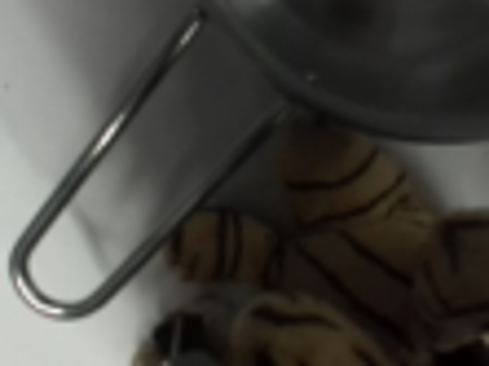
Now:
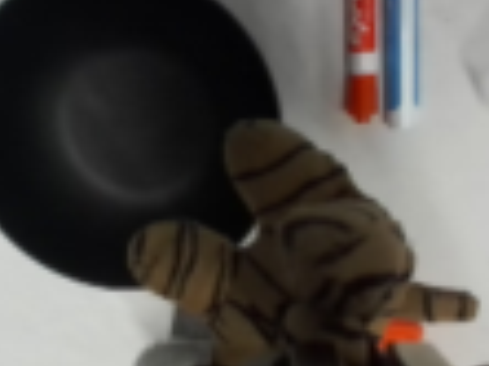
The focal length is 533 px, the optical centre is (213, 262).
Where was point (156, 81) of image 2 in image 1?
out of view
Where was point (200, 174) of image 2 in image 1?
out of view
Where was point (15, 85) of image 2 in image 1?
out of view
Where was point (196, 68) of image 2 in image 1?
out of view
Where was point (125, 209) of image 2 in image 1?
out of view
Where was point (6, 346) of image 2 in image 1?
out of view
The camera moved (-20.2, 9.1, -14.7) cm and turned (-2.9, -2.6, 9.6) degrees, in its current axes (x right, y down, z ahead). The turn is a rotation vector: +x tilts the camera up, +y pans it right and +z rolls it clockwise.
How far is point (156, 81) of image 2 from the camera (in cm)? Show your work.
Same point in image 1: out of view, so can't triangulate
Depth ≈ 33.1 cm
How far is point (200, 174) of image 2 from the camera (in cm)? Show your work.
Same point in image 1: out of view, so can't triangulate
Depth ≈ 34.8 cm
